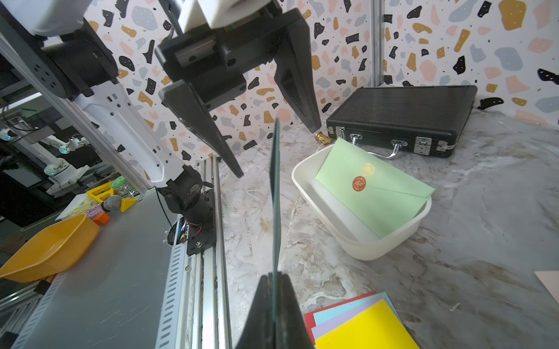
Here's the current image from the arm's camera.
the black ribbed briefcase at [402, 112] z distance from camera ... 48 cm.
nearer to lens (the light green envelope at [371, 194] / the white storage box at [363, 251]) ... The white storage box.
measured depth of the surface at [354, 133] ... 53 cm.
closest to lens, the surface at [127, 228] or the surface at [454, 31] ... The surface at [454, 31].
